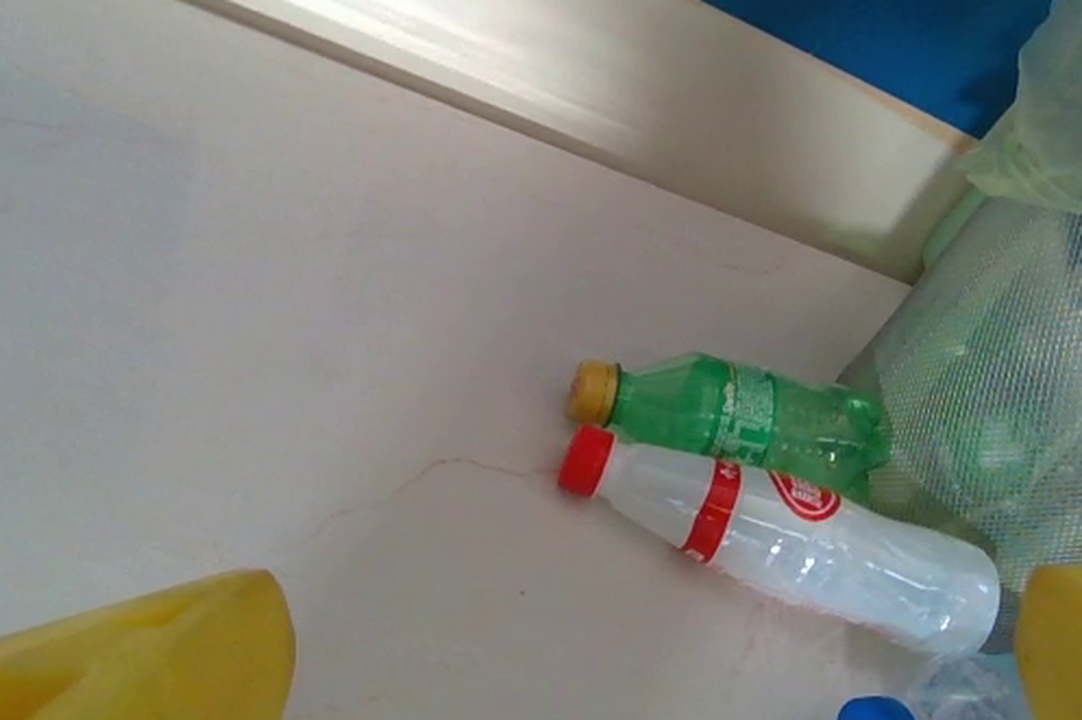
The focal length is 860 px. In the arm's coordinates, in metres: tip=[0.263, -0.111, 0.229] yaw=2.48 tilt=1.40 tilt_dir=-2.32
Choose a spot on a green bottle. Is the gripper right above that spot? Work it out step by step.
Green bottle: at (697, 403)
Where the gripper would land: below the image
Error right in the image ~ 0.115 m
Error up in the image ~ 0.239 m
Image right, in the arm's axes = (cos(yaw), sin(yaw)) = (cos(2.48), sin(2.48)) = (-0.789, 0.614)
Image up, in the arm's axes = (-sin(yaw), cos(yaw)) = (-0.614, -0.789)
Move = error right * image right + error up * image up = 0.115 * (-0.789, 0.614) + 0.239 * (-0.614, -0.789) = (-0.237, -0.118) m
Target = tip + move = (0.263, -0.111) + (-0.237, -0.118) = (0.026, -0.229) m
Length of the move = sqrt((-0.237)**2 + (-0.118)**2) = 0.265 m
Lined up (within 0.02 m)? 0.265 >= 0.02, so no
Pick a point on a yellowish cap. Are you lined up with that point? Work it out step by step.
Yellowish cap: at (597, 377)
Where the gripper would land: below the image
Error right in the image ~ 0.070 m
Error up in the image ~ 0.250 m
Image right, in the arm's axes = (cos(yaw), sin(yaw)) = (cos(2.48), sin(2.48)) = (-0.789, 0.614)
Image up, in the arm's axes = (-sin(yaw), cos(yaw)) = (-0.614, -0.789)
Move = error right * image right + error up * image up = 0.070 * (-0.789, 0.614) + 0.250 * (-0.614, -0.789) = (-0.209, -0.154) m
Target = tip + move = (0.263, -0.111) + (-0.209, -0.154) = (0.054, -0.265) m
Length of the move = sqrt((-0.209)**2 + (-0.154)**2) = 0.260 m
Lined up (within 0.02 m)? 0.260 >= 0.02, so no
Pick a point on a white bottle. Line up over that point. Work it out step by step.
White bottle: at (915, 584)
Where the gripper would land: below the image
Error right in the image ~ 0.221 m
Error up in the image ~ 0.173 m
Image right, in the arm's axes = (cos(yaw), sin(yaw)) = (cos(2.48), sin(2.48)) = (-0.789, 0.614)
Image up, in the arm's axes = (-sin(yaw), cos(yaw)) = (-0.614, -0.789)
Move = error right * image right + error up * image up = 0.221 * (-0.789, 0.614) + 0.173 * (-0.614, -0.789) = (-0.281, -0.001) m
Target = tip + move = (0.263, -0.111) + (-0.281, -0.001) = (-0.018, -0.112) m
Length of the move = sqrt((-0.281)**2 + (-0.001)**2) = 0.281 m
Lined up already (within 0.02 m)? 0.281 >= 0.02, so no
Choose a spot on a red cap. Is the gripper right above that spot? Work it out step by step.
Red cap: at (591, 447)
Where the gripper would land: below the image
Error right in the image ~ 0.071 m
Error up in the image ~ 0.207 m
Image right, in the arm's axes = (cos(yaw), sin(yaw)) = (cos(2.48), sin(2.48)) = (-0.789, 0.614)
Image up, in the arm's axes = (-sin(yaw), cos(yaw)) = (-0.614, -0.789)
Move = error right * image right + error up * image up = 0.071 * (-0.789, 0.614) + 0.207 * (-0.614, -0.789) = (-0.183, -0.120) m
Target = tip + move = (0.263, -0.111) + (-0.183, -0.120) = (0.080, -0.231) m
Length of the move = sqrt((-0.183)**2 + (-0.120)**2) = 0.219 m
Lined up (within 0.02 m)? 0.219 >= 0.02, so no
